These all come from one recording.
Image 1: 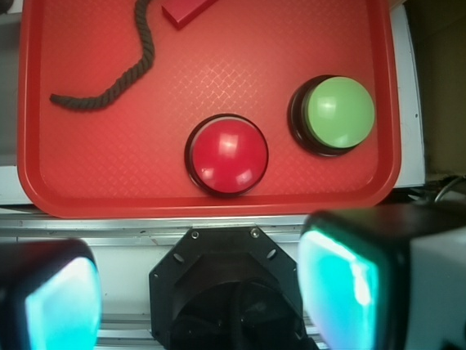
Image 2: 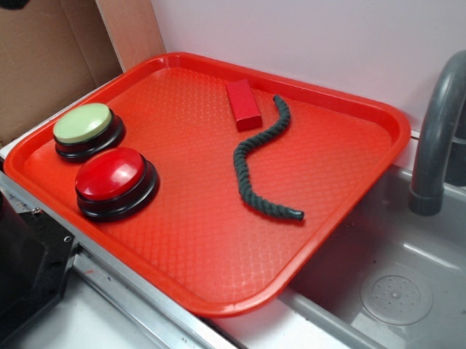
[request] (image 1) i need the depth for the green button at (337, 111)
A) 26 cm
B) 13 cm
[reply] A
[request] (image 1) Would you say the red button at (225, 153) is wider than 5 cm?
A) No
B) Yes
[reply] B
